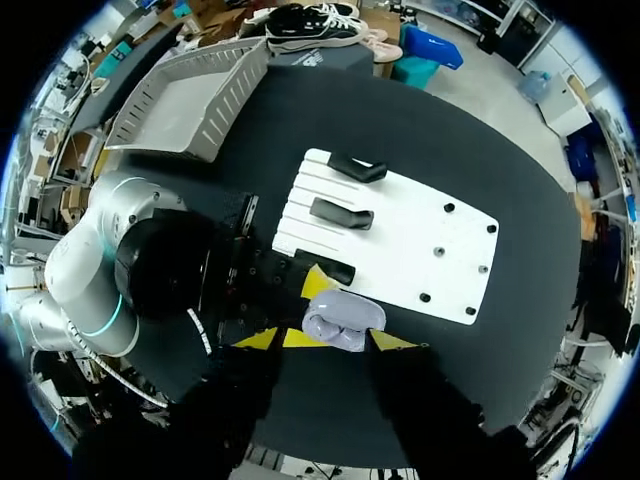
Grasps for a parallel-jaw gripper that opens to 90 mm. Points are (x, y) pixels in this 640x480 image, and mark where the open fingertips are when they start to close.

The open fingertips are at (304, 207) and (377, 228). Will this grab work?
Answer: Yes

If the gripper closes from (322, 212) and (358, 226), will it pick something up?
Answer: No

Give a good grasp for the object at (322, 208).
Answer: [[335, 234], [346, 200]]

